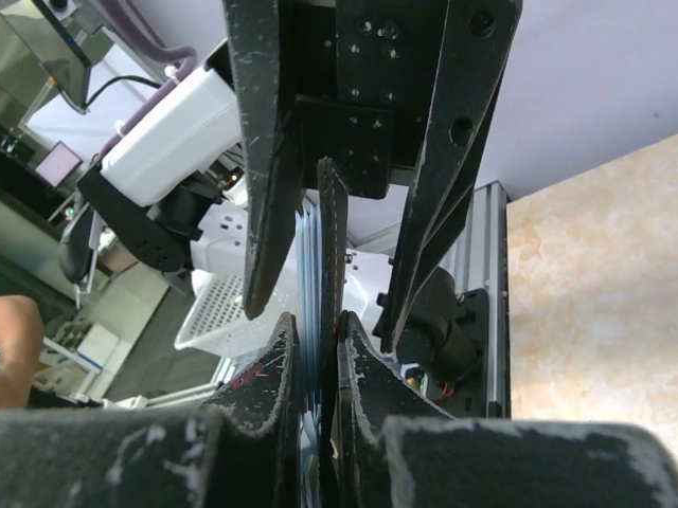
pixel <542, 308> depth estimate - 50 centimeters.
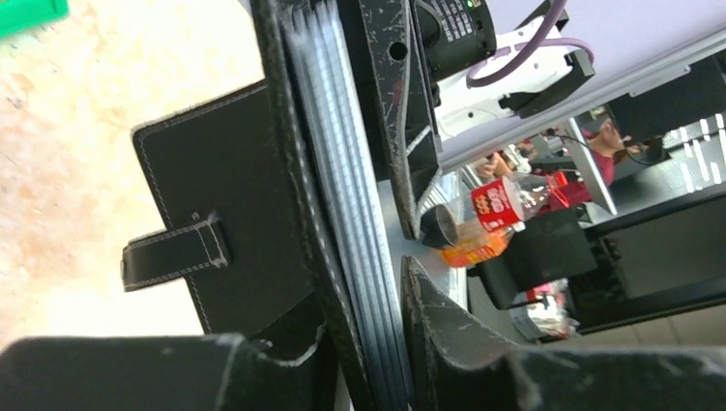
pixel <101, 246> depth estimate - 40 centimeters.
